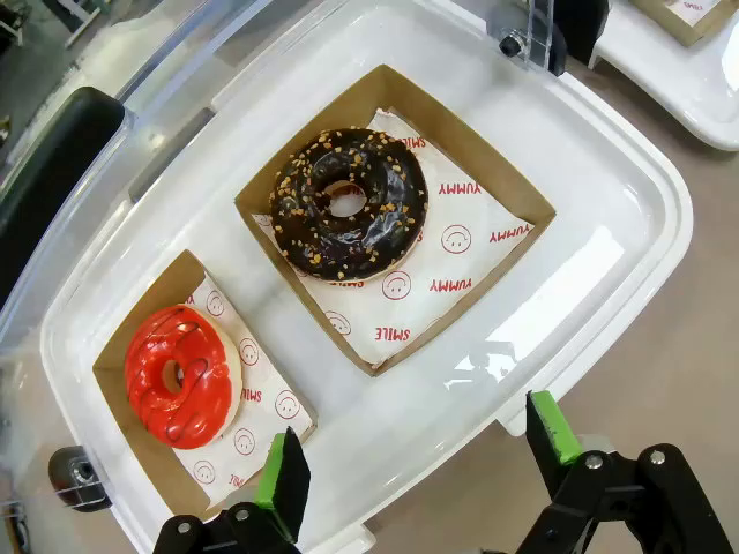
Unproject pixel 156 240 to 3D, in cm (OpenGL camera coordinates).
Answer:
(-16.4, 3.3, -29.4)

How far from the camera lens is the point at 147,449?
9.88 inches

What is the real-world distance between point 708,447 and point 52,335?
0.522 m

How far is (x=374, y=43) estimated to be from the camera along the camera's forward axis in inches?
10.52

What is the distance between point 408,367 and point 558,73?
196 mm

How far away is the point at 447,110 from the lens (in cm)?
22.3

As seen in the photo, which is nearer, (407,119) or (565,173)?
(565,173)

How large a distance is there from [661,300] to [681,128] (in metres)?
0.124

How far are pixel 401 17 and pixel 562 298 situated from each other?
8.79 inches

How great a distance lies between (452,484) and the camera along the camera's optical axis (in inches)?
8.99

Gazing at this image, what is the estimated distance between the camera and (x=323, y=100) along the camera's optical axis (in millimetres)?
274

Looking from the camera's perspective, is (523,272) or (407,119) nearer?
(523,272)

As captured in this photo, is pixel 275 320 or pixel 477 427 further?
pixel 275 320

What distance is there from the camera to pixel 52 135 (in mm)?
65

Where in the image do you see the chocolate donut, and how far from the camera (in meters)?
(350,203), 0.239 meters

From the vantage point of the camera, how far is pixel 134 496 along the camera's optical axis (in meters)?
0.258

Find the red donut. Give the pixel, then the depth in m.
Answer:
(180, 375), 0.248 m

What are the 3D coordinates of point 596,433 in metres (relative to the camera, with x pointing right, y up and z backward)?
(0.136, -0.089, -0.213)

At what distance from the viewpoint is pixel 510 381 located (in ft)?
0.709
